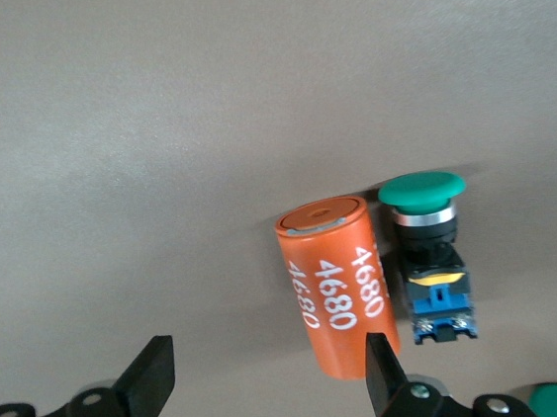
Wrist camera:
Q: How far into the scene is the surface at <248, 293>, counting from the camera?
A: Maybe 8.8 in.
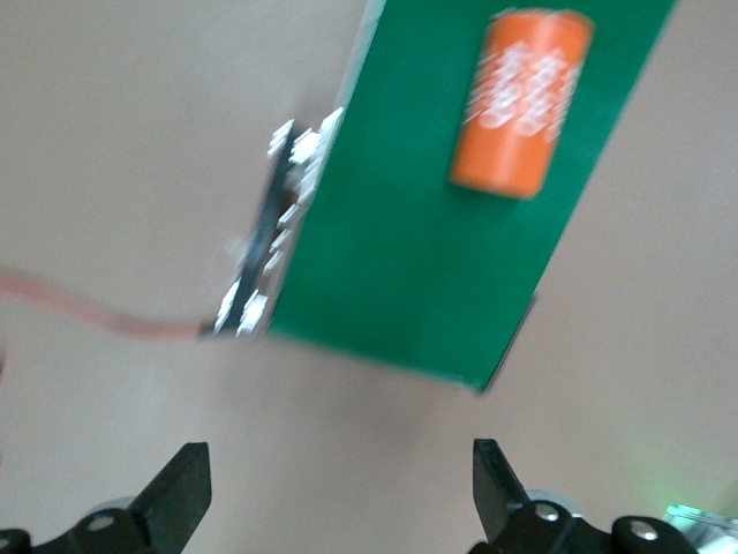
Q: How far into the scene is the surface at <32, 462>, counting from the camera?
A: Maybe 13.6 in.
